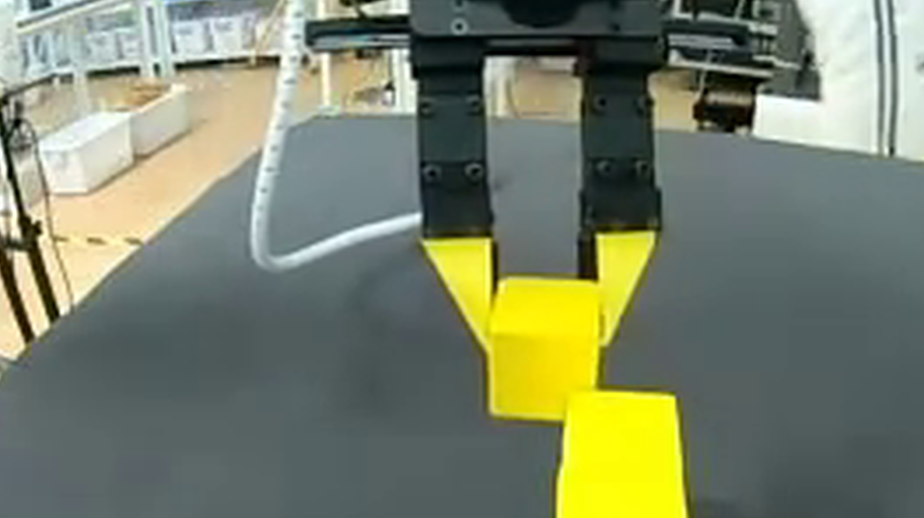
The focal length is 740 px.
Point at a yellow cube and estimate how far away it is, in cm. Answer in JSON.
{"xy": [544, 351], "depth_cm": 20.7}
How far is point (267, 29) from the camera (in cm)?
401.0
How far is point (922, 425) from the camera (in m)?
0.332
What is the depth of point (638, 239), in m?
0.227
